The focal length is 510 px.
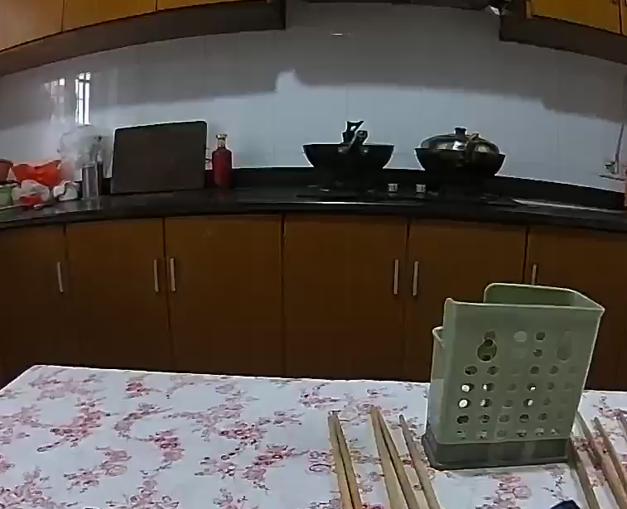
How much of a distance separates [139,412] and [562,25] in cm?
189.7

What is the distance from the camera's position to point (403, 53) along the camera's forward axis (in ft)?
6.573

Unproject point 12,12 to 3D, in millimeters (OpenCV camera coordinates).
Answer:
(-1242, -1102, 1718)

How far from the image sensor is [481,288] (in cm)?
155.0

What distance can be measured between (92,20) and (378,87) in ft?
3.834

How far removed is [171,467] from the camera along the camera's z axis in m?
0.382

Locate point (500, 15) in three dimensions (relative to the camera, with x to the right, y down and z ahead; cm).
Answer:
(76.4, -106.0, 191.4)

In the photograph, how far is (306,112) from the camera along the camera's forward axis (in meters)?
2.073

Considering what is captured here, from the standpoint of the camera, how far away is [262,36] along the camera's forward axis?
2.042m

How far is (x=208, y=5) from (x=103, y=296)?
1100 millimetres

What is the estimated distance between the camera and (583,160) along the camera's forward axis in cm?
199.1

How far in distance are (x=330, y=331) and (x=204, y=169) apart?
3.043 ft

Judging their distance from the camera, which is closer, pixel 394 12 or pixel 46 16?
pixel 46 16

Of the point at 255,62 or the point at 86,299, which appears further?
the point at 255,62

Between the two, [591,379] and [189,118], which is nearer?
[591,379]

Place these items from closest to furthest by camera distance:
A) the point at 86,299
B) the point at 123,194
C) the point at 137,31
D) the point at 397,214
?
the point at 397,214 → the point at 86,299 → the point at 137,31 → the point at 123,194

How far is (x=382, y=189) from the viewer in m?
1.772

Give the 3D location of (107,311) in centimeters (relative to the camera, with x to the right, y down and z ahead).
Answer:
(-71.0, 17.3, 165.6)

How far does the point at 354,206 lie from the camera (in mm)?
1545

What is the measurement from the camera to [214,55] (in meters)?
2.071

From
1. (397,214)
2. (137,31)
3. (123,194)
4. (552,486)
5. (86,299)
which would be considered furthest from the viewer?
(123,194)

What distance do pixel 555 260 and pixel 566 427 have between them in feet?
4.158

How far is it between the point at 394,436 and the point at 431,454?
46 millimetres
